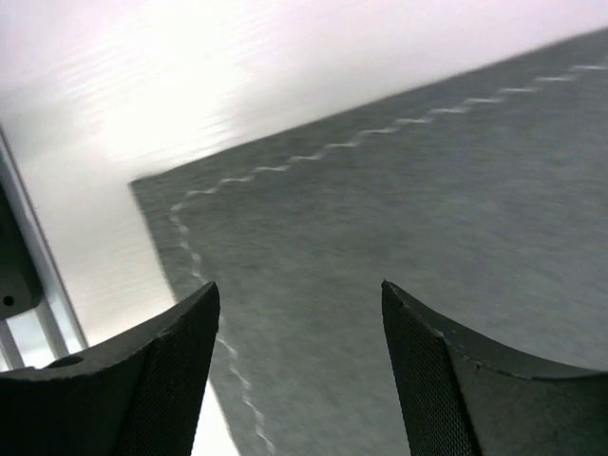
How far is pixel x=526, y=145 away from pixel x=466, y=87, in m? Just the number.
0.052
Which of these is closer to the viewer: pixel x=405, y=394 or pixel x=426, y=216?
pixel x=405, y=394
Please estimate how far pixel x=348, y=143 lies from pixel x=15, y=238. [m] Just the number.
0.211
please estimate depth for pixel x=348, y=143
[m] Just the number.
0.230
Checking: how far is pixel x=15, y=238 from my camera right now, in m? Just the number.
0.223
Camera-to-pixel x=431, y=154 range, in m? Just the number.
0.230
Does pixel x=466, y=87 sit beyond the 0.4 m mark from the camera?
no
